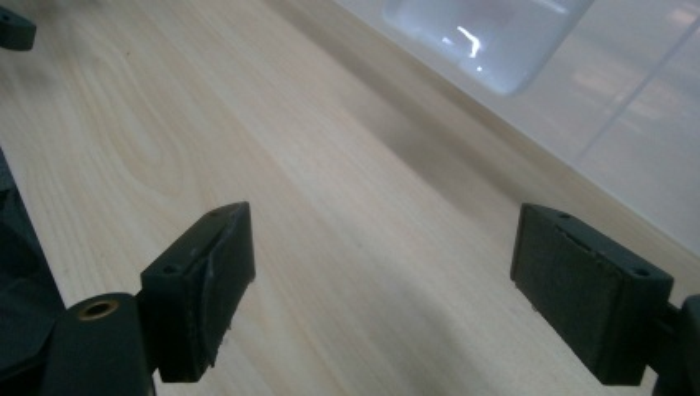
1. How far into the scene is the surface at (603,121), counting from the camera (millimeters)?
183
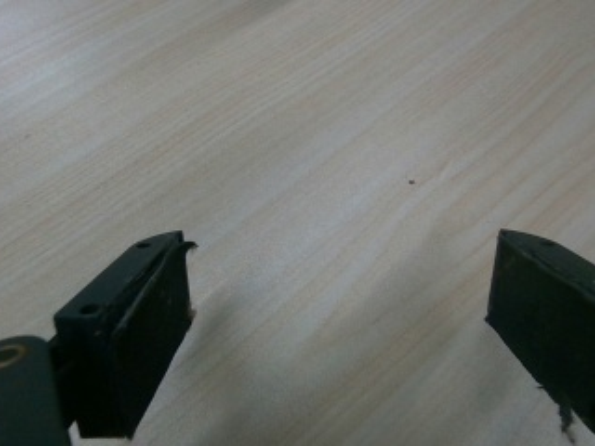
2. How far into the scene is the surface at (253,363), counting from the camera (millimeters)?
112
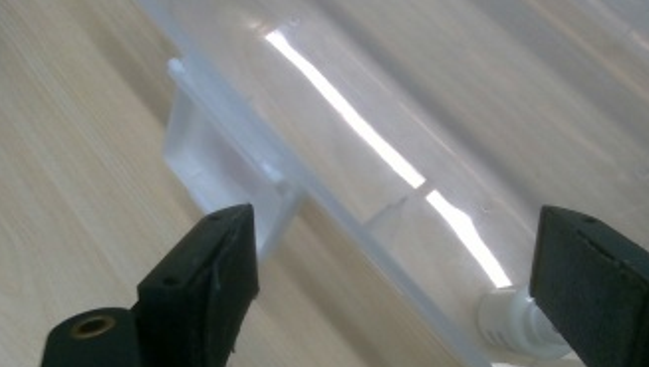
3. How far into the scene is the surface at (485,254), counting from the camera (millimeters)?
223
